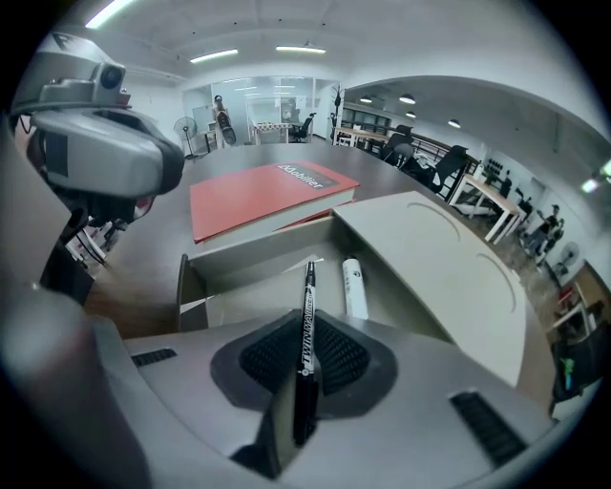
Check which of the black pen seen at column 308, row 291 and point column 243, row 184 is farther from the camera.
Point column 243, row 184 lies farther out.
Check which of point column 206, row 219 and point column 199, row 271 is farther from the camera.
Point column 206, row 219 lies farther out.
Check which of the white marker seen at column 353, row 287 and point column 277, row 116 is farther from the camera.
Point column 277, row 116 lies farther out.
